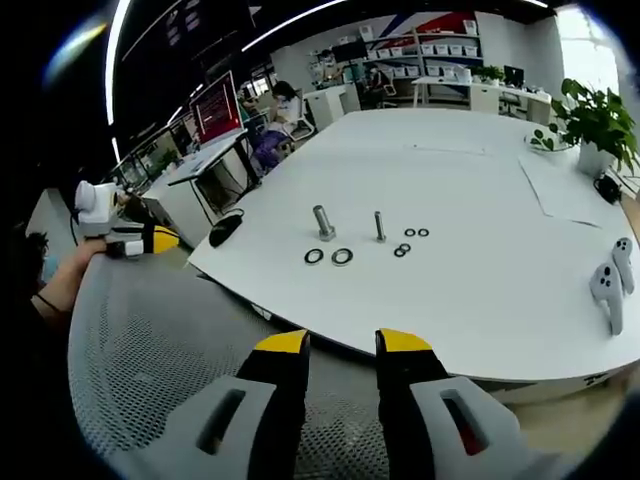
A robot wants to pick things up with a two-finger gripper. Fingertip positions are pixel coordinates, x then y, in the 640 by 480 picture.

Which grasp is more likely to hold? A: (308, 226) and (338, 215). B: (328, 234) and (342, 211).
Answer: A

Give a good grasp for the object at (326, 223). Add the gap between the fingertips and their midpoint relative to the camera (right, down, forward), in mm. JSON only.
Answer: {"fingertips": [[310, 227], [335, 215]], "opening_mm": 50, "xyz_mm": [-18, -30, 375]}

